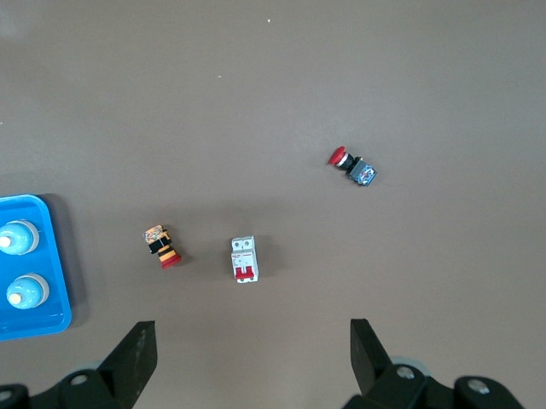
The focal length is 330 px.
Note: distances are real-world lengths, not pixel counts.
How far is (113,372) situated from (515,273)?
2.366ft

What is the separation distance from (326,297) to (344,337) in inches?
3.53

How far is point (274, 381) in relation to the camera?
0.65m

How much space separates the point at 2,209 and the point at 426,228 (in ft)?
2.59

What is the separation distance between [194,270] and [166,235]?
0.282 feet

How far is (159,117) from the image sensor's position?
590mm

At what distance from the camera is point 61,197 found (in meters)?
0.61

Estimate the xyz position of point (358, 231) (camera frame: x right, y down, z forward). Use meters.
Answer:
(0.155, 0.047, 0.611)

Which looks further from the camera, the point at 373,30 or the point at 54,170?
the point at 54,170

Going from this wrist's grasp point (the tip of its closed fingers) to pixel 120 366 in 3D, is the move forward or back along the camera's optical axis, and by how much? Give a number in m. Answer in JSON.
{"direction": "back", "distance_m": 0.049}

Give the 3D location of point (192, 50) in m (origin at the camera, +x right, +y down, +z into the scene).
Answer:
(-0.144, -0.272, 0.574)

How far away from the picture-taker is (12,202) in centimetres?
58.0

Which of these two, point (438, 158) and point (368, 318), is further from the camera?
point (368, 318)

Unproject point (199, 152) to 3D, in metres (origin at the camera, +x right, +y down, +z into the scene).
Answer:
(-0.137, -0.096, 0.597)

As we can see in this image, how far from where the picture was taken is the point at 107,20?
0.57 metres

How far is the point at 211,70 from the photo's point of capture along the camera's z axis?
0.58 meters

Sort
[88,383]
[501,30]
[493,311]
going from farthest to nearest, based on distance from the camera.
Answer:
[493,311]
[501,30]
[88,383]

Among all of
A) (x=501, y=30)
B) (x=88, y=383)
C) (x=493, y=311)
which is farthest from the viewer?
(x=493, y=311)

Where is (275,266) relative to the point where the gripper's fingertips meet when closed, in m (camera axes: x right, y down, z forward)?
(0.013, 0.054, 0.458)

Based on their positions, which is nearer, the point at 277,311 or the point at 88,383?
the point at 88,383

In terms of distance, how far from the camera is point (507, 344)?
2.086 ft

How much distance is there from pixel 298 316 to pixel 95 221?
0.42 m

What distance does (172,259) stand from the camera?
59.0 cm

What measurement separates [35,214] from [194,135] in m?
0.34

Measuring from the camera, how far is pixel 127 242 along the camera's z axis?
619 mm

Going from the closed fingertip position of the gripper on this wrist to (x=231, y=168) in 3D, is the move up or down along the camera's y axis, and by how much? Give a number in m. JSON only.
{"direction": "up", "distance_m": 0.128}

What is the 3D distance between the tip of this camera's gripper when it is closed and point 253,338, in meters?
0.52
